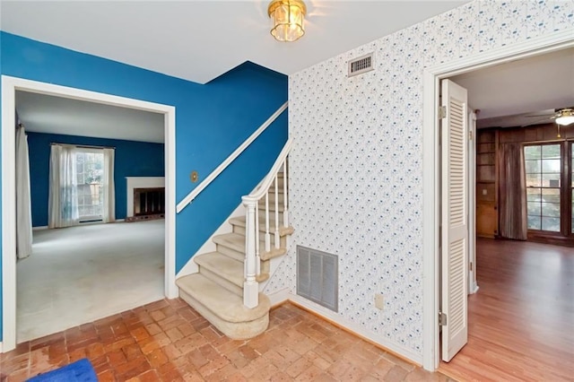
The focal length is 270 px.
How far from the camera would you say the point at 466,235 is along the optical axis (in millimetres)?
2219

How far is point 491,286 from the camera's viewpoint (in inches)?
134

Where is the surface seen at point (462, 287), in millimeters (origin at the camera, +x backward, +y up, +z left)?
(-2146, -773, -1407)

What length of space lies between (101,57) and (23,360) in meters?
2.51

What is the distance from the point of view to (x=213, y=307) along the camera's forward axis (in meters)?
2.38

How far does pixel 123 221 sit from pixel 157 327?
673 cm

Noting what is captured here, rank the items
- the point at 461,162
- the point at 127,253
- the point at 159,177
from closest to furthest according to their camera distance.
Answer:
1. the point at 461,162
2. the point at 127,253
3. the point at 159,177

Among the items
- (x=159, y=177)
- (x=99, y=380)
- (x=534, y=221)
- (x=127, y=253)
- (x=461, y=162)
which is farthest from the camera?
(x=159, y=177)

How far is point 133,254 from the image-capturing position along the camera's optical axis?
4605 mm

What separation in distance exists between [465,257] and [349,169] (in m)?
1.19

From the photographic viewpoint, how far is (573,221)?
215 inches

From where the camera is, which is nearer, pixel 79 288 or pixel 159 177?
pixel 79 288

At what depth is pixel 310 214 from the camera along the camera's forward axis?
2.72m

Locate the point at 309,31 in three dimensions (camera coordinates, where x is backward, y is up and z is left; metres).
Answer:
(-2.01, 1.19, -0.17)

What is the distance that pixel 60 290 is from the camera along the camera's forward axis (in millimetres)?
3125

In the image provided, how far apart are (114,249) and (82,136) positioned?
446 centimetres

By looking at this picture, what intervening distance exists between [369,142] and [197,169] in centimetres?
200

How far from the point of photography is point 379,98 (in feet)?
6.95

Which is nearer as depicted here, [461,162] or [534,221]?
[461,162]

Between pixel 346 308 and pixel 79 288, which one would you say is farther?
pixel 79 288

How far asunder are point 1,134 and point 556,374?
4348 mm

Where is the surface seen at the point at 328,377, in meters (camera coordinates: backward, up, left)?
(-1.79, -1.25, -0.28)

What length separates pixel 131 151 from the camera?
824 centimetres
